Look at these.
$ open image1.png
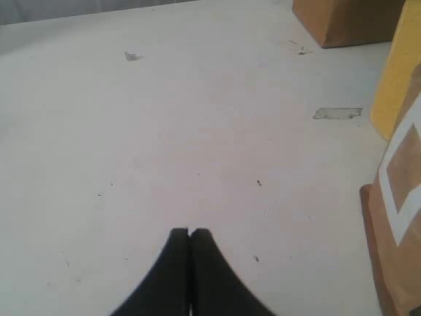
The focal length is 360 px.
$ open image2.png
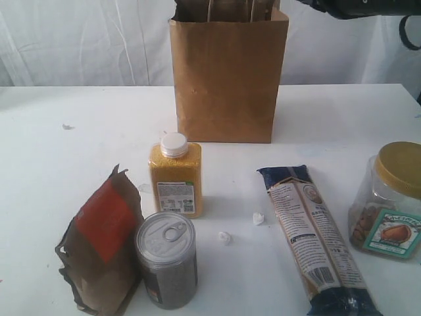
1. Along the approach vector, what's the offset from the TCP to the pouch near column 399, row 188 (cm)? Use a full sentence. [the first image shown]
Ignoring sideways offset, the pouch near column 399, row 188 is ahead of the fingertips along the gripper's axis by 10.9 cm.
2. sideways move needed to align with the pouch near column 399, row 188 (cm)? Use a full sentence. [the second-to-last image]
The arm's lateral step to align the jaws with the pouch near column 399, row 188 is 13.4 cm right.
